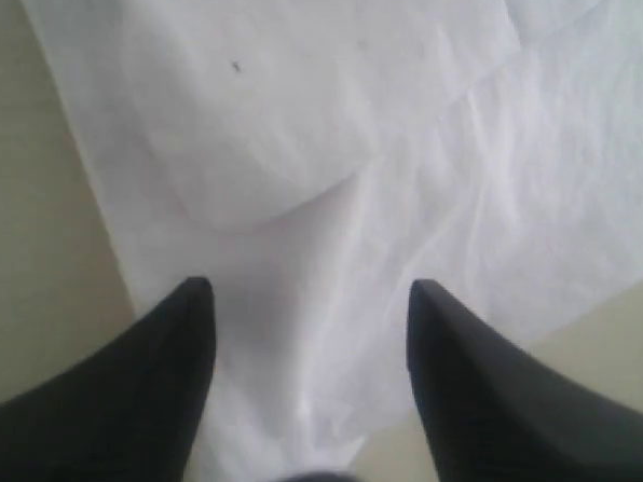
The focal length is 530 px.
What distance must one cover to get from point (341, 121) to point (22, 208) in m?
0.093

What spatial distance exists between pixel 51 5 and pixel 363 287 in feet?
0.406

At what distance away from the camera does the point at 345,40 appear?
6.45 inches

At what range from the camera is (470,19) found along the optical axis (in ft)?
0.608

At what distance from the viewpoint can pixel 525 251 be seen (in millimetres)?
223

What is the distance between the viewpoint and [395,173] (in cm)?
18.4

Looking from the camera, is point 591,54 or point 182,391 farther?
point 591,54

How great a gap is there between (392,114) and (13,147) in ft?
0.365

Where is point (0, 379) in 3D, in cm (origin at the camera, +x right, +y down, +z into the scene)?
(-8.1, 3.5, 13.8)

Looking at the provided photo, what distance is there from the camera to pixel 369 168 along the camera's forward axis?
7.03 inches

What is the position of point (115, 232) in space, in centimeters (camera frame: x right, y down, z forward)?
(-5.6, -0.2, 14.5)

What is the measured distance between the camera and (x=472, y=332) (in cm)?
9.3

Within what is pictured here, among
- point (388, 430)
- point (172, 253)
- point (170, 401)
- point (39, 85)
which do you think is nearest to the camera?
point (170, 401)

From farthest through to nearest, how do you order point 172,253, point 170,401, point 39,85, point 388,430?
point 388,430 → point 172,253 → point 39,85 → point 170,401

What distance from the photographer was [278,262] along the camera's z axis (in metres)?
0.169

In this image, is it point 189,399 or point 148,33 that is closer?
point 189,399

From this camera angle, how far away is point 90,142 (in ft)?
0.452

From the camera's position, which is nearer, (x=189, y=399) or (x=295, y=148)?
(x=189, y=399)

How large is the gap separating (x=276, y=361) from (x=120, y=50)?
102 millimetres

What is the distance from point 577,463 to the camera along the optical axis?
2.09 inches

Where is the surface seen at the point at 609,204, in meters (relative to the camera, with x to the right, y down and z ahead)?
(0.129, -0.017, 0.241)

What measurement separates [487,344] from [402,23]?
0.121m

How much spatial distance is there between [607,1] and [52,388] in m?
0.242
